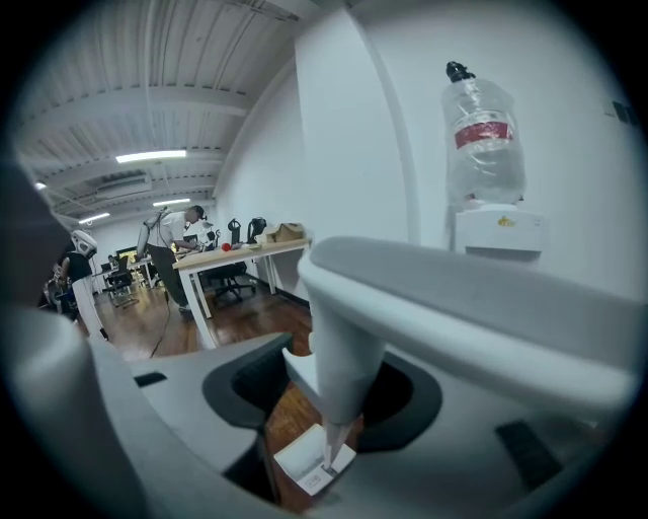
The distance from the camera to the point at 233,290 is two hundred centimetres.
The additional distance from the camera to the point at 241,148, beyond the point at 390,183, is one hundred sixty-one centimetres.
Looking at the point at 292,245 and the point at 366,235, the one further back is the point at 292,245.
